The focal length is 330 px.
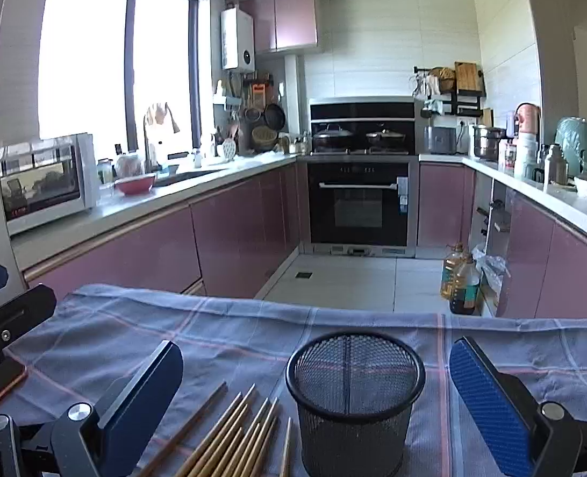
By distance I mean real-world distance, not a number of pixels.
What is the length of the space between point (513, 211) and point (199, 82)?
7.457ft

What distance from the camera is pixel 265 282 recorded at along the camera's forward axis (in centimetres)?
201.8

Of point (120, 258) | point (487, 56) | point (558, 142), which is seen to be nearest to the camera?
point (120, 258)

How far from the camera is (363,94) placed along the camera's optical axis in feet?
8.744

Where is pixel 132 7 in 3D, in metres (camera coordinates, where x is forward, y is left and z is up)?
(1.484, 1.015, 1.423)

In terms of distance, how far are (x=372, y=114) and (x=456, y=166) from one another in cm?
85.8

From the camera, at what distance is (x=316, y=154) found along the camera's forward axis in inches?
96.01

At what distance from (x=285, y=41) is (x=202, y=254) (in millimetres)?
2087

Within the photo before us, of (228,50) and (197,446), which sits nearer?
(197,446)

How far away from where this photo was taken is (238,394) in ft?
0.976

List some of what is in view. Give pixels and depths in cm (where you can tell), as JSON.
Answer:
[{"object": "black mesh holder cup", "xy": [355, 409]}, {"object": "cloth-covered table", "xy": [581, 390], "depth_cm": 21.2}]

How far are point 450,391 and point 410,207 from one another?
7.221ft

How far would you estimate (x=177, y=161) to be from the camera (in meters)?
1.909

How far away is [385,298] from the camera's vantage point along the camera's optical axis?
1.913 metres

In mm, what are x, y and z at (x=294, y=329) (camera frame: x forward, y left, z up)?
(401, 0, -113)

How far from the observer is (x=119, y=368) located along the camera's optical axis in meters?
0.334

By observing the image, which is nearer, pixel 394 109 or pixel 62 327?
pixel 62 327

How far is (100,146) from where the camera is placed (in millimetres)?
1496
